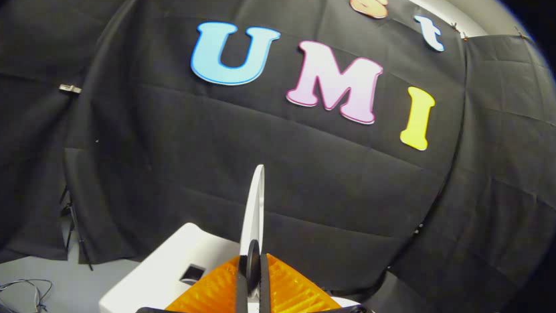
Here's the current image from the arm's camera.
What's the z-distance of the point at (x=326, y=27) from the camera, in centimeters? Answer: 78.1
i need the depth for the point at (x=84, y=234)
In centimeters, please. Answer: 64.0
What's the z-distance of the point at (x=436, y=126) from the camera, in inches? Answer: 33.2
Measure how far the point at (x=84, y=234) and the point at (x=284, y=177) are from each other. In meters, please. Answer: 0.957
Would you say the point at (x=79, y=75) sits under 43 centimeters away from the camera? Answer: No.
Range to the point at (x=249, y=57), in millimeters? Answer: 760
